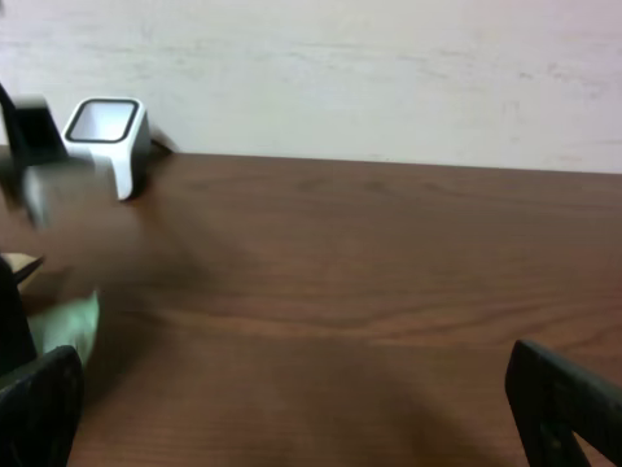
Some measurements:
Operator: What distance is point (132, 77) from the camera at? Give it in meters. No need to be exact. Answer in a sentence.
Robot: The depth of point (132, 77) is 0.53 m.
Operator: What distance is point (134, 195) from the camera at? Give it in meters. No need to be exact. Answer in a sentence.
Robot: The depth of point (134, 195) is 0.48 m.
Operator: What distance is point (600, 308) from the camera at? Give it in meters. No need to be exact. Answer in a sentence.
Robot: The depth of point (600, 308) is 0.37 m.
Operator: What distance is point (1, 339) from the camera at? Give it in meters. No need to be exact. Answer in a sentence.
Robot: The depth of point (1, 339) is 0.17 m.
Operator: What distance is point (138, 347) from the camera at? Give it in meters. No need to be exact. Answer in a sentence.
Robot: The depth of point (138, 347) is 0.29 m.
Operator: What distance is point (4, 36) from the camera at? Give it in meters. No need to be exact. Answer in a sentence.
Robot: The depth of point (4, 36) is 0.50 m.
